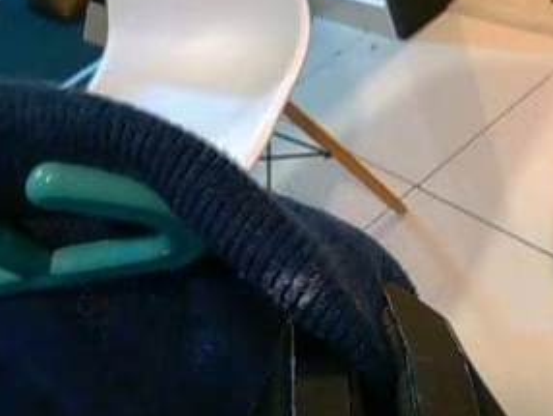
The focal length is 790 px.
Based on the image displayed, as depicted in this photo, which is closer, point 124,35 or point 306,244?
point 306,244

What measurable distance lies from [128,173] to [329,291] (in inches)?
1.05

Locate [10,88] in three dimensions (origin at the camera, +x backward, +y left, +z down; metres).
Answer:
(-0.090, 0.030, -0.014)

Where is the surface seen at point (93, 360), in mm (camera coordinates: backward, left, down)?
(-117, 27, 23)

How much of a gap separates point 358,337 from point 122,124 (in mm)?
34

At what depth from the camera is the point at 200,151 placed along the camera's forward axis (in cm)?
8.3

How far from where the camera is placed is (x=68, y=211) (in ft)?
0.323

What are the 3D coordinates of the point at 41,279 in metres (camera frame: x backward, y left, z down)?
(-0.103, 0.031, 0.009)

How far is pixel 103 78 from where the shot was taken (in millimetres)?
1177

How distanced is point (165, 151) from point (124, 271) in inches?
0.99

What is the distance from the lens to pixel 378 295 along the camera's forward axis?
0.289ft

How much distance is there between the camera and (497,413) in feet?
0.250

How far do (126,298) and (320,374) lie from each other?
4.0 cm

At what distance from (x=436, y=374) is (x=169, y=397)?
0.169 feet

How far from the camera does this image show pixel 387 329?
84 mm

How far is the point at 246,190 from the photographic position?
8.2 centimetres

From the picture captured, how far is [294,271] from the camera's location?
78mm

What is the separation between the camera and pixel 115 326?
112mm
